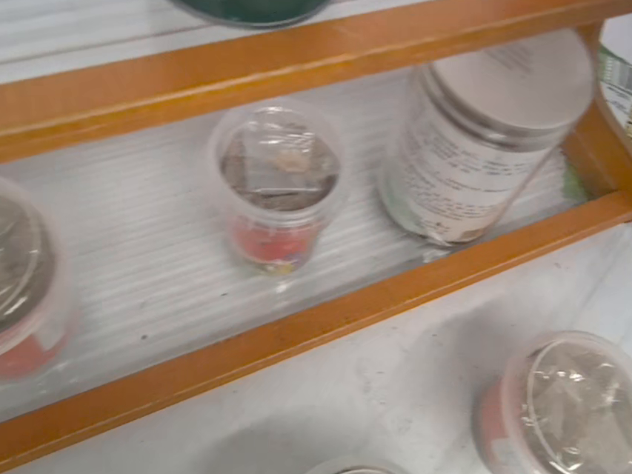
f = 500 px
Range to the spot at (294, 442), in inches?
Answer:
10.1 in.
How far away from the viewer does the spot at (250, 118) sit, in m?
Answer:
0.245 m.
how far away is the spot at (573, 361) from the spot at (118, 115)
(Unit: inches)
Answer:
8.9 in.
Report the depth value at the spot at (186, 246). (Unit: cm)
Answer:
29.6 cm.
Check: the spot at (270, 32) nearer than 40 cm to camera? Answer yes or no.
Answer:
Yes.
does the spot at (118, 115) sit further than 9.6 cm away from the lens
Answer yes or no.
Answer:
Yes.
